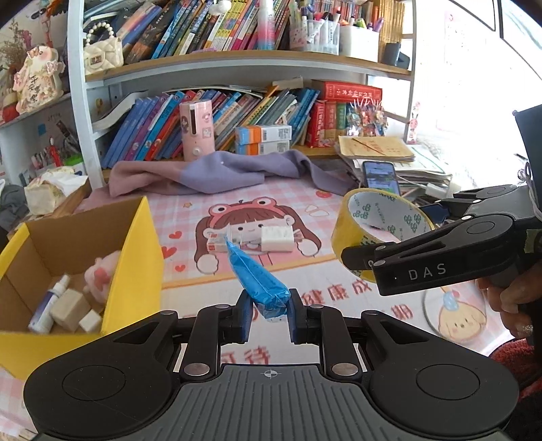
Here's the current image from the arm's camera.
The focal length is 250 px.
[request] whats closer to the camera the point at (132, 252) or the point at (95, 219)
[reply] The point at (132, 252) is closer to the camera.
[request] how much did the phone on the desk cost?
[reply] Can't tell the phone's price from a photo.
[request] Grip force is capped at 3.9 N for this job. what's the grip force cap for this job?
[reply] 3.9 N
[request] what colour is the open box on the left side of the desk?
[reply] Yellow
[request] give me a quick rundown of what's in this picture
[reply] A cluttered desk with a patterned cover, an open box, a roll of tape, a phone and shelves full of books, with black gripper parts in the foreground.
